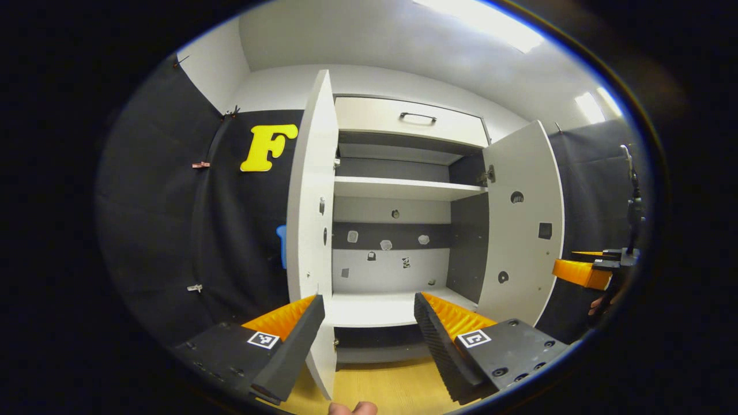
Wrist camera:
[request] The drawer at pixel x=412, y=120 and the surface at x=223, y=120: how much farther off is the second one? Tell me briefly.
[reply] Looks like 12 in.
[request] Find the depth of the surface at x=233, y=300. Tell me briefly.
[reply] Close to 26 in.
[request] How much is the distance from the drawer at pixel x=412, y=120 to the surface at x=274, y=189? Tell me briefly.
[reply] 26 in or so.
[request] So how far away from us is the surface at x=516, y=194 in this picture? Answer in a sentence.
[reply] The surface at x=516, y=194 sits about 14 in away.
[request] what depth is the surface at x=237, y=150 at
Tell me briefly.
[reply] About 30 in from the camera.
[request] So which is further, the surface at x=274, y=189 or the surface at x=466, y=245? Answer in a sentence.
[reply] The surface at x=274, y=189 sits farther back.
[request] Measure how far the surface at x=352, y=117 and the surface at x=237, y=150 are from each other. Tell me briefly.
[reply] Looks like 28 in.
[request] How far away from the viewer does the surface at x=352, y=117 sit? Tell me briefly.
[reply] 17 in, roughly.
